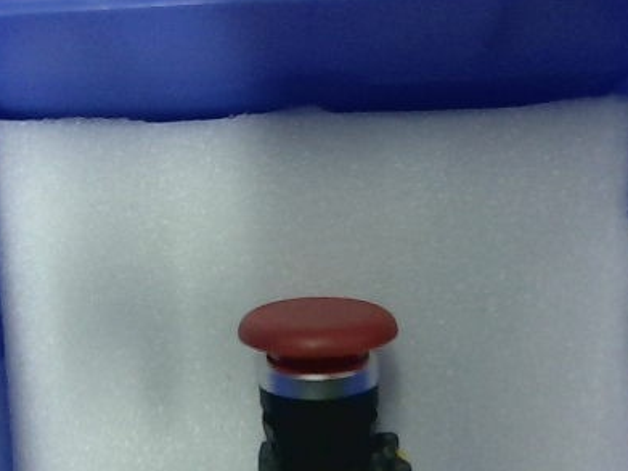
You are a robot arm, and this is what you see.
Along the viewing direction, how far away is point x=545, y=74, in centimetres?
Somewhere near 19.2 centimetres.

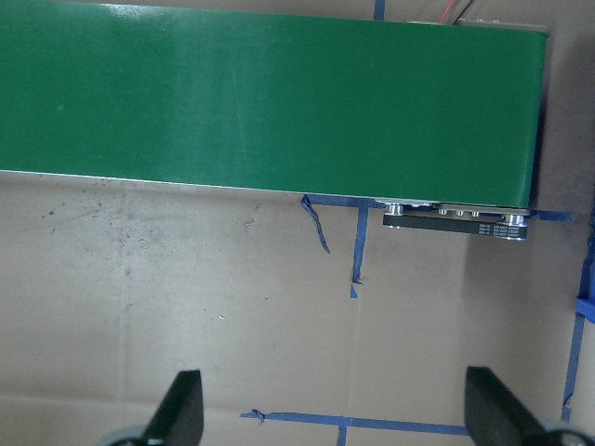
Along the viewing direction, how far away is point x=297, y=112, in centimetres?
Somewhere near 37.5 centimetres.

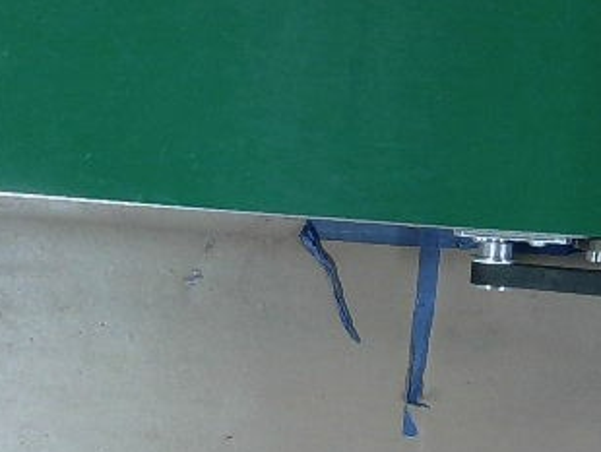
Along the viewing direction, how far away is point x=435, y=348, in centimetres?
Somewhere near 45.4 centimetres.

